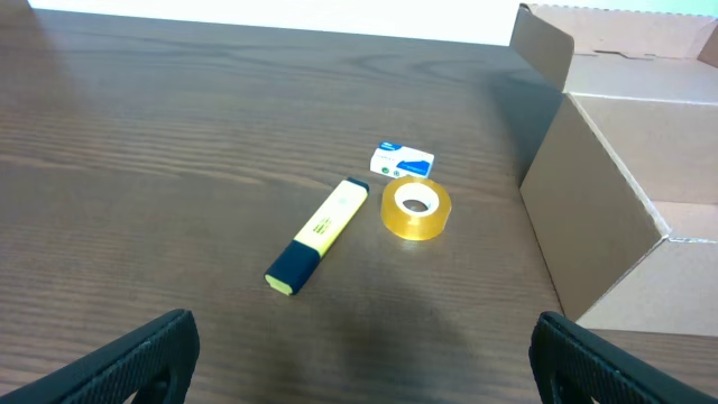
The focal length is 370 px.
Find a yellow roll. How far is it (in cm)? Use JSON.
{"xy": [417, 226], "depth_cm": 28.1}
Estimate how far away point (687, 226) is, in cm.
31.2
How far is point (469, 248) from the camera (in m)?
0.285
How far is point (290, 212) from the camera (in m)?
0.300
